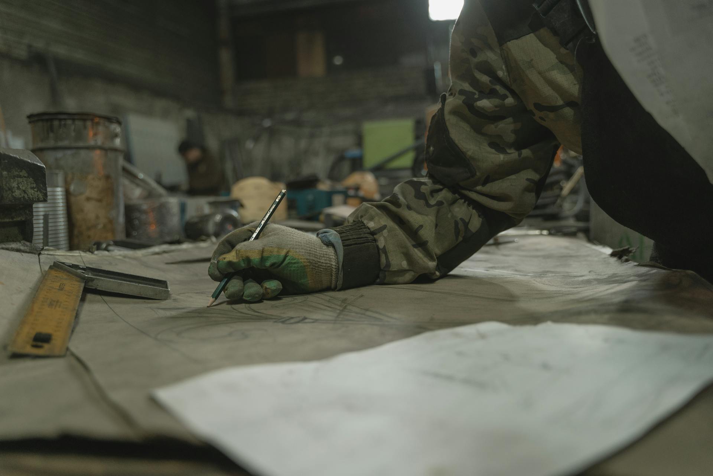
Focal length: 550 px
The rusty metal barrel @ 84,170 length in cm? Round it.
=> Taking its longest dimension, the rusty metal barrel @ 84,170 measures about 26 cm.
depth of the rusty metal barrel @ 84,170
In cm, please. Round it.
=> The rusty metal barrel @ 84,170 lies at roughly 109 cm from the camera.
In the actual world, the rusty metal barrel @ 84,170 is how far from the dark glove cuff @ 358,255 in cm? Round it.
=> The rusty metal barrel @ 84,170 and the dark glove cuff @ 358,255 are 74 cm apart.
